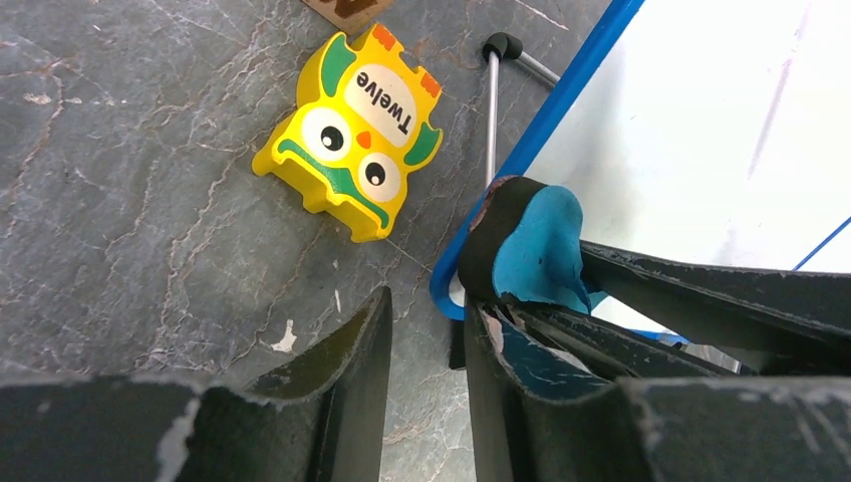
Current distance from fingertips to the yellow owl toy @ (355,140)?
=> 5.8 centimeters
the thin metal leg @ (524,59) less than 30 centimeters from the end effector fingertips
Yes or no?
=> yes
